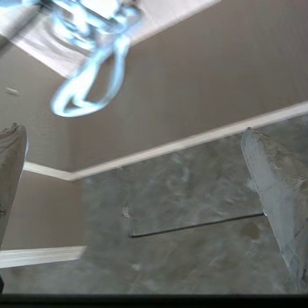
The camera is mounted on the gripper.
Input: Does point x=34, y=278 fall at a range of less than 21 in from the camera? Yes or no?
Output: yes
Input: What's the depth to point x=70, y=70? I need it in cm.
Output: roughly 30.5 cm
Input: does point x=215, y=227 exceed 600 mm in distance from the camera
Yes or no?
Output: no
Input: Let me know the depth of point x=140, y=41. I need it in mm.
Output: roughly 283 mm
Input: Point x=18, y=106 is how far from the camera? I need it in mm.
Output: roughly 244 mm
